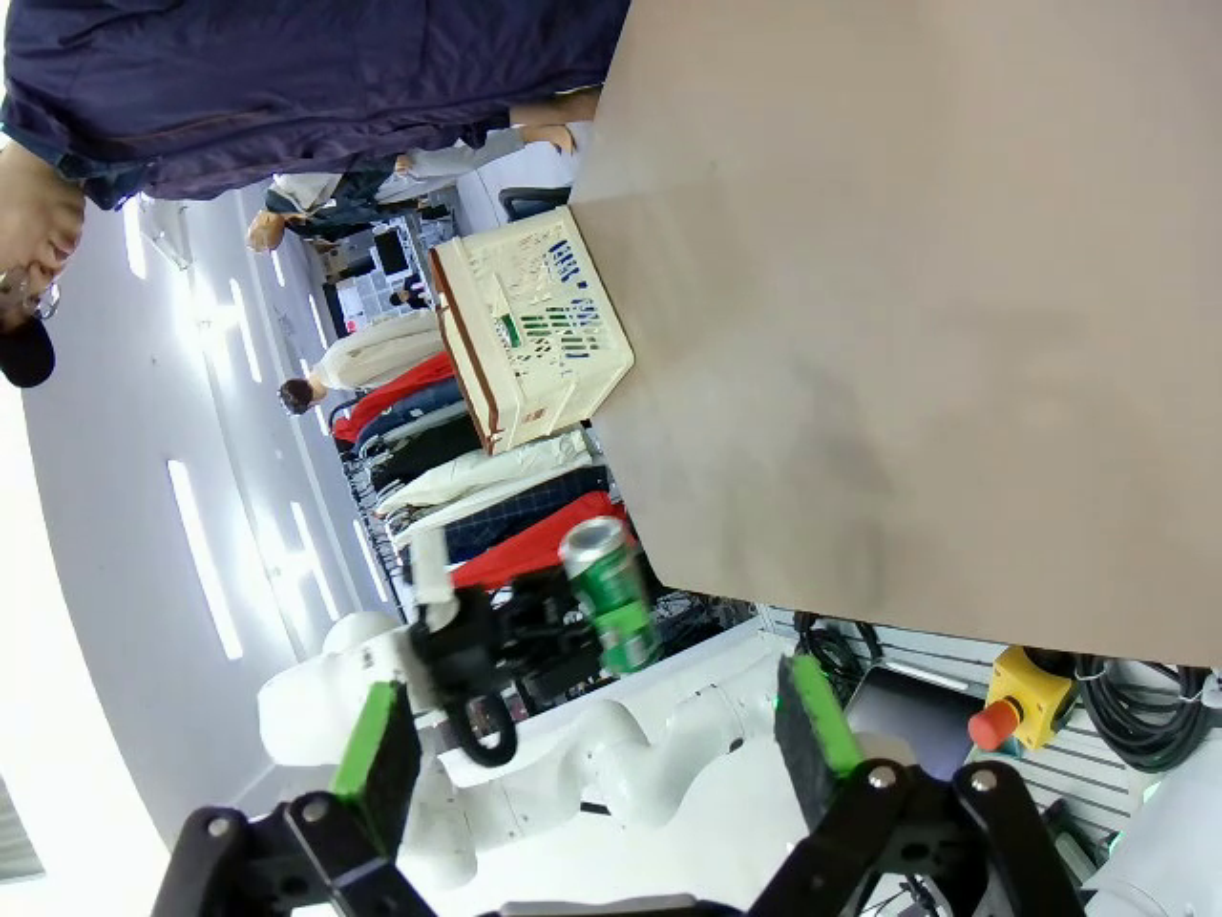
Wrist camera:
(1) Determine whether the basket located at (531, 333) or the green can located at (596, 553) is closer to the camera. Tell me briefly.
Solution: the green can
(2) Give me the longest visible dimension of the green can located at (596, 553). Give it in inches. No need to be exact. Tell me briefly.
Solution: Approximately 5 inches.
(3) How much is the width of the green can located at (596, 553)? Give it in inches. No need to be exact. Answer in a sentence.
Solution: My estimate is 2 inches.
